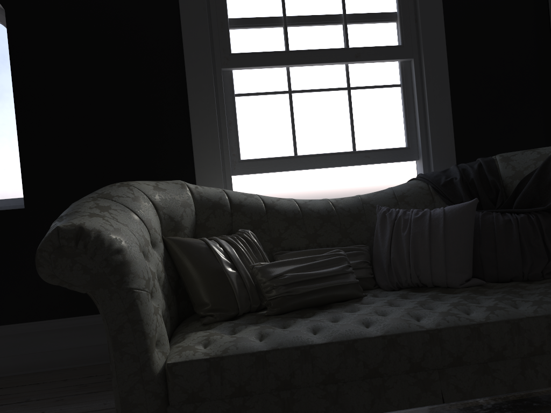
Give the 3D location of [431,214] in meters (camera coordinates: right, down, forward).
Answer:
(0.82, -0.01, 2.50)

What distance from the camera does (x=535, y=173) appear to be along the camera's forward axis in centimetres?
257

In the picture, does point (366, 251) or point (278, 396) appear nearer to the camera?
point (278, 396)

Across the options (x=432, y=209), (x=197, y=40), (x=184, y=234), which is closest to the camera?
(x=184, y=234)

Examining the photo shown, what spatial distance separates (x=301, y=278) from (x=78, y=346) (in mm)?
1842

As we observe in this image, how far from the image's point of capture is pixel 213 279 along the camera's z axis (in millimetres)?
2162

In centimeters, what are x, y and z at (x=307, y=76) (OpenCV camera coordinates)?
(23, -99, 337)

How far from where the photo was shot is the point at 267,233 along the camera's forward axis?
2.65 metres

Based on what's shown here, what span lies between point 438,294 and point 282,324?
781 millimetres

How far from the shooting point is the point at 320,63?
3.30 meters

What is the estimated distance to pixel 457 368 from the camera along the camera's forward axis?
1804 millimetres

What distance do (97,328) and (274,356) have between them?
1.91 metres

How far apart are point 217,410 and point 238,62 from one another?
231cm

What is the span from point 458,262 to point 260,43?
77.1 inches

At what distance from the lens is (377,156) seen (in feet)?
11.2

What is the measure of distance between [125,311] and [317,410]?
2.50 ft

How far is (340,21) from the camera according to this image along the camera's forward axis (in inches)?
132

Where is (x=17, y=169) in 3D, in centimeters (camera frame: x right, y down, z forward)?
(-187, -34, 347)

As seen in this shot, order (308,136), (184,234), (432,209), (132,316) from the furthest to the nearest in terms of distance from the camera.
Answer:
(308,136) > (432,209) > (184,234) > (132,316)

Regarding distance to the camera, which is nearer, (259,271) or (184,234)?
(259,271)

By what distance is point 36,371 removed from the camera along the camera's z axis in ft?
10.2

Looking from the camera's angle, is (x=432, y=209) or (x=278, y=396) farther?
(x=432, y=209)

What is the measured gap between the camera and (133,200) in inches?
84.4
